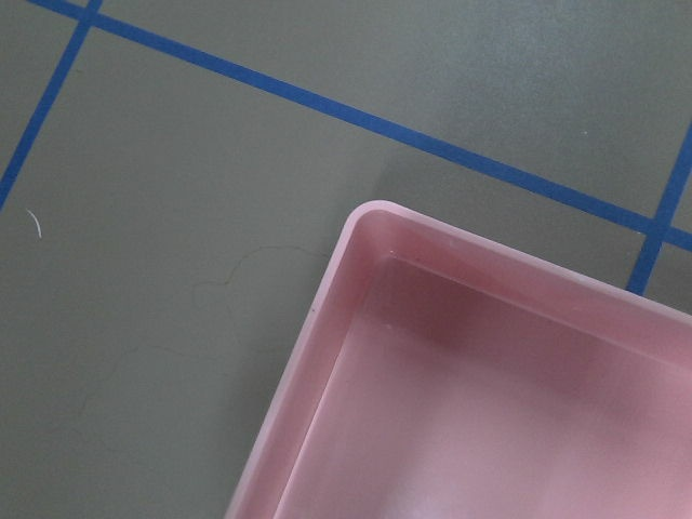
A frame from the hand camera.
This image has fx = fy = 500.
Is the spot at pixel (420,294) at less than 10 cm from the camera?
1: No
2: Yes
Answer: 1
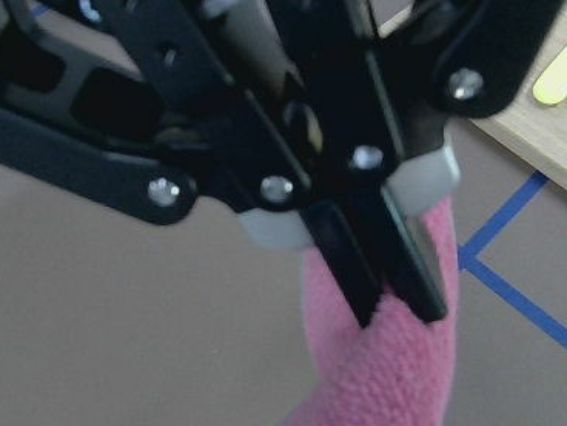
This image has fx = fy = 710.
Is the spot at pixel (310,331) at less than 40 cm from the camera?
1: Yes
2: No
Answer: 1
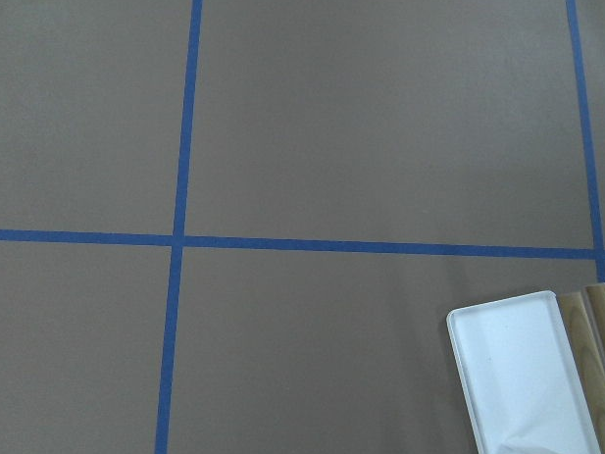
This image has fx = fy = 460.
Is the spot at pixel (570,60) at less than 100 cm from the camera?
1: No
2: Yes
Answer: 2
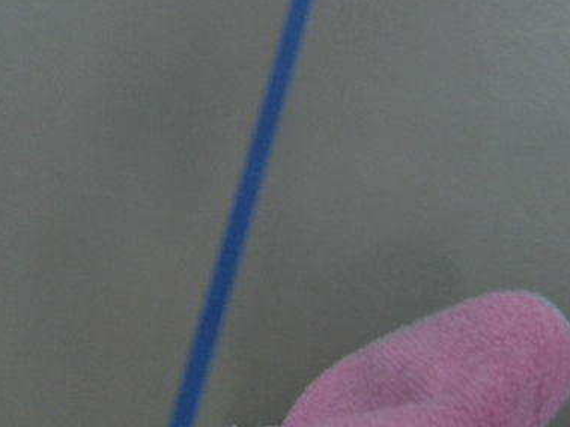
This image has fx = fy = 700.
Is the spot at pixel (191,26) at less than 70 cm from the camera?
1: Yes
2: No
Answer: 1
